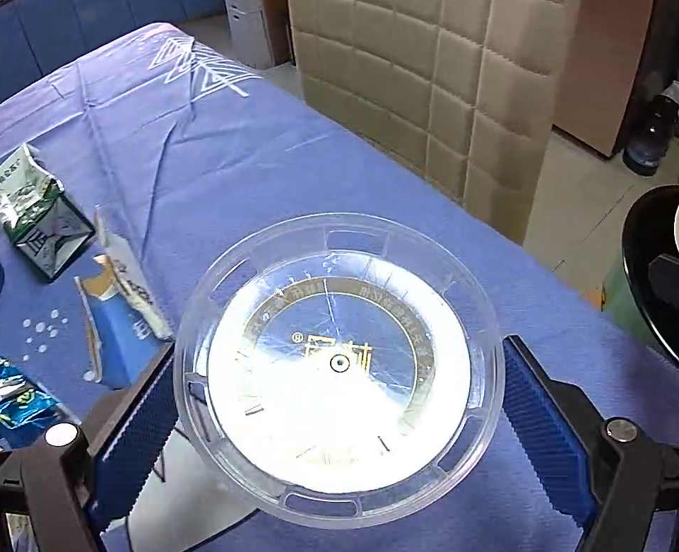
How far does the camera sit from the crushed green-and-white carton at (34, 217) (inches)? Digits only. 7.8
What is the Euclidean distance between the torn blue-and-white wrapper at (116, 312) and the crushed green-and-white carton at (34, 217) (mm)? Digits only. 83
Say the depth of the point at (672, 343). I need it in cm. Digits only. 22.5
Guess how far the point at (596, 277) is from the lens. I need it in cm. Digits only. 103.7
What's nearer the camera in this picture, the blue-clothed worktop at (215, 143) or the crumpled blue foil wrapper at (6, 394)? crumpled blue foil wrapper
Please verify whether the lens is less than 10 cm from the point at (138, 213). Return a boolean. false
